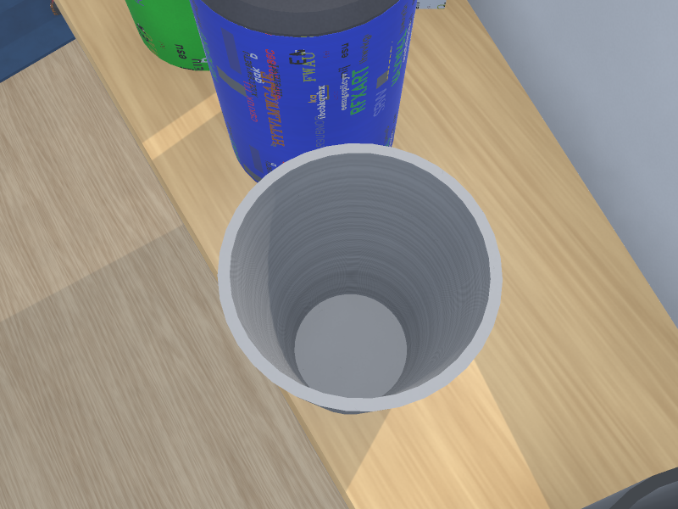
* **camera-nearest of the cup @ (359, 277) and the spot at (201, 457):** The cup @ (359, 277).
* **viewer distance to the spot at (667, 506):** 7.5 inches.
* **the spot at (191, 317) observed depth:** 48.2 inches.
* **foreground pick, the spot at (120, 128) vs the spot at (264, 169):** The spot at (264, 169).
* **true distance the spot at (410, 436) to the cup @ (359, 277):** 2.5 inches.
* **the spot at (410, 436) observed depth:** 9.1 inches.
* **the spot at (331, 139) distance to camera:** 8.6 inches.
